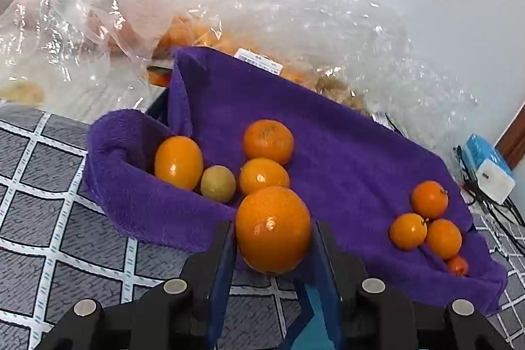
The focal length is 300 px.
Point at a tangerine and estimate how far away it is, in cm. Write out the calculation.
Location: (273, 219)
Edge pixels: (272, 186), (272, 273)
Apparent size = 273 - 186 = 87 px
Physical size ~ 3.5 cm
Depth = focal length * physical size / apparent size = 300 * 3.5 / 87 = 12.1 cm
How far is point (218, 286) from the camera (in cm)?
7.9
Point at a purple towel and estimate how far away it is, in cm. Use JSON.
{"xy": [355, 171], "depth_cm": 30.1}
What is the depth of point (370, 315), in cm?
6.8
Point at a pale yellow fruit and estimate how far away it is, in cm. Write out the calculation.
Location: (218, 184)
Edge pixels: (201, 177), (235, 189)
Apparent size = sqrt((235 - 201)**2 + (189 - 177)**2) = 36 px
Physical size ~ 2.3 cm
Depth = focal length * physical size / apparent size = 300 * 2.3 / 36 = 19.2 cm
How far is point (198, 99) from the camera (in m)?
0.266
